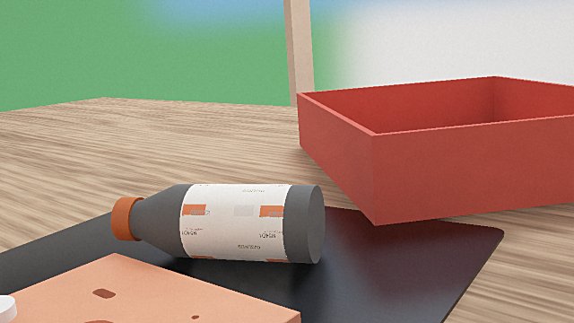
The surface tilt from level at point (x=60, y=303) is 0°.
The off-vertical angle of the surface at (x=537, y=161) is 0°.
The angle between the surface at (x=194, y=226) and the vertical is 11°.
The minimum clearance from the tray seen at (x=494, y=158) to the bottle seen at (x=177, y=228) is 50 millimeters.
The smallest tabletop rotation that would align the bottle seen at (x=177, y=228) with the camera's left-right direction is 16°.
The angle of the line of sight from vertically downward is 77°.
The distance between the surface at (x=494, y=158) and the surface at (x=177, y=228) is 234 millimeters.
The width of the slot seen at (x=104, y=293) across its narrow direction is 7 millimeters.
